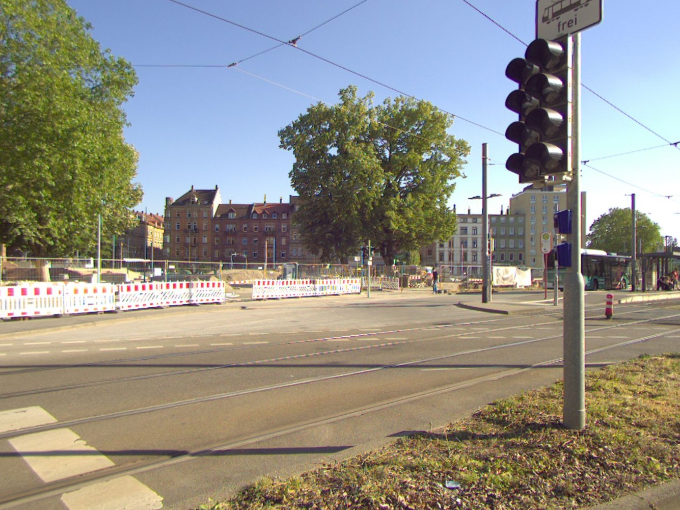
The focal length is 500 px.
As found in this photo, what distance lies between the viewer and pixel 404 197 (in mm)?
51325

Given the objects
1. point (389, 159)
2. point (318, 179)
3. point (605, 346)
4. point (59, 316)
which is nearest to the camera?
point (605, 346)

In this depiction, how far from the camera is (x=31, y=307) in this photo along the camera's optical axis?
51.8 feet

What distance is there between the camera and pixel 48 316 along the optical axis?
591 inches

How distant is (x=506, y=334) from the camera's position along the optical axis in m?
11.6

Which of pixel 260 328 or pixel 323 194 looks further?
pixel 323 194

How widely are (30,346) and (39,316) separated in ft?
22.3

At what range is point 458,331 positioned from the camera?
39.6 ft

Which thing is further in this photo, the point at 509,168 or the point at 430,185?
the point at 430,185

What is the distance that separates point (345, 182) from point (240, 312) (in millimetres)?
33577

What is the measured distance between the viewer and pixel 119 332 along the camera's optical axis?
11419 mm

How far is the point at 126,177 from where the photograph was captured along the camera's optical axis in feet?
134

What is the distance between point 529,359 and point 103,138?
104 ft

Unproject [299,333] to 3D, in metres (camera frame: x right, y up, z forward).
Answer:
(-0.93, -1.69, 11.19)

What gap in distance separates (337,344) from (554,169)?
6418mm

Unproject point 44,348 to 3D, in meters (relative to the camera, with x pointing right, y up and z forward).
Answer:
(-5.39, -1.64, 8.79)

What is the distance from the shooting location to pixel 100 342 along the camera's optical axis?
9.86m

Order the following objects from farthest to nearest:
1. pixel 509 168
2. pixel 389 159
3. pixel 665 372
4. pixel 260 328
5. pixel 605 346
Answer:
pixel 389 159, pixel 260 328, pixel 605 346, pixel 665 372, pixel 509 168

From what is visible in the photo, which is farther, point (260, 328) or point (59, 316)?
point (59, 316)

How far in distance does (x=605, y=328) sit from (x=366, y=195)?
38.2 m

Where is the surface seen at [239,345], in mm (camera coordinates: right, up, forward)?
(-1946, -1666, 9547)

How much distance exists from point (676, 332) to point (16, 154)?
28546 millimetres

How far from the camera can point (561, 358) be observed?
28.7ft
